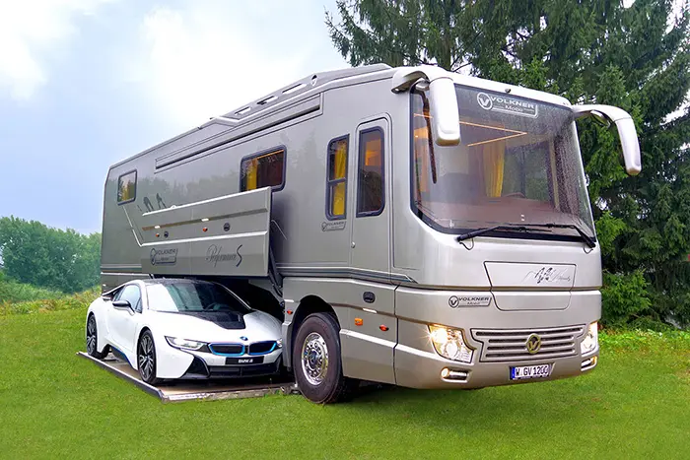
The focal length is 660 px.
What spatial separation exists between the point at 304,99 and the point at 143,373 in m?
3.95

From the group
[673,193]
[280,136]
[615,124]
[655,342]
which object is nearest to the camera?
[615,124]

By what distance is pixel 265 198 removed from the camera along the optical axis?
26.7 ft

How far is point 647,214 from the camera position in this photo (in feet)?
56.7

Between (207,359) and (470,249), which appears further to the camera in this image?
(207,359)

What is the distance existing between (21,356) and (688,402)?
950 centimetres

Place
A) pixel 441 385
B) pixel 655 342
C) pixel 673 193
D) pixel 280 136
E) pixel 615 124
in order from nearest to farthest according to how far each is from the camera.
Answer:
1. pixel 441 385
2. pixel 615 124
3. pixel 280 136
4. pixel 655 342
5. pixel 673 193

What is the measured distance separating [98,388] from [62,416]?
4.49 ft

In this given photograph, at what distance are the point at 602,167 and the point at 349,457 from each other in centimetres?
1171

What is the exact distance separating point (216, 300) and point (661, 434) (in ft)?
18.7

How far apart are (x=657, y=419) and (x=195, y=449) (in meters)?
4.77

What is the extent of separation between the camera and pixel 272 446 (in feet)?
19.0

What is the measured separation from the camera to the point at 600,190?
17344 mm

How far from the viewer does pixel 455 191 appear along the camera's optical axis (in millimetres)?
6160

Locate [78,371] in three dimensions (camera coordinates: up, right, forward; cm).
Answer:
(-197, -371, 916)

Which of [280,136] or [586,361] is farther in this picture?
[280,136]

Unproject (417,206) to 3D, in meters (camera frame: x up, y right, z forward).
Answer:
(0.22, 0.68, 6.16)

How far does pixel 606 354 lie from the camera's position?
11.1 meters

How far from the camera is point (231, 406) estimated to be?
715cm

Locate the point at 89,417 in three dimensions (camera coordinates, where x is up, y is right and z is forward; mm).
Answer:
(-1879, -2567, 6609)

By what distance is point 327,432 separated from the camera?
20.4 ft

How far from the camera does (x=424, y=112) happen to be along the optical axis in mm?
6371

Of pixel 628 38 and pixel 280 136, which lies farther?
pixel 628 38
